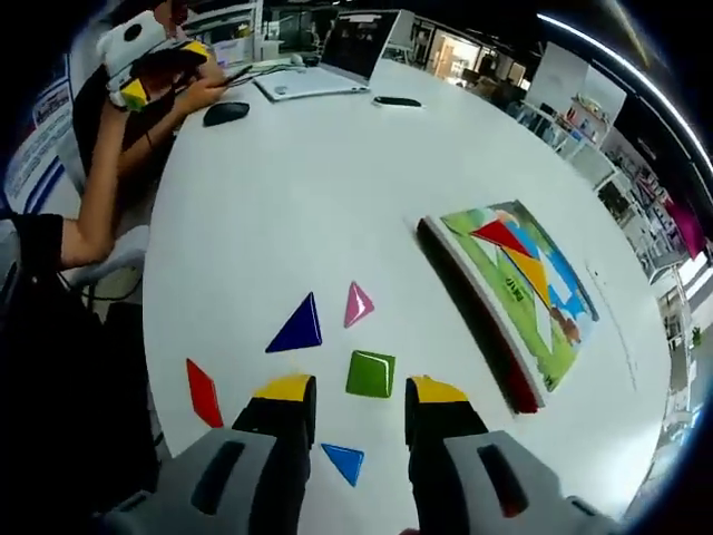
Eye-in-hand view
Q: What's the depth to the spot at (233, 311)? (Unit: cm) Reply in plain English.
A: Approximately 16.3 cm.
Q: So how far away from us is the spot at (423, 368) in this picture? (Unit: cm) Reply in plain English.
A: Roughly 16.0 cm.
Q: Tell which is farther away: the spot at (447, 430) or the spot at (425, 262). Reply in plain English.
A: The spot at (425, 262) sits farther back.
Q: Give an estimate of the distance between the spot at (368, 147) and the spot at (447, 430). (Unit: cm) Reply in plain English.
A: They're about 34.0 cm apart.
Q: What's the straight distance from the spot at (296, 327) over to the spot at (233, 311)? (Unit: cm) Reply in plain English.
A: Straight line: 5.3 cm.
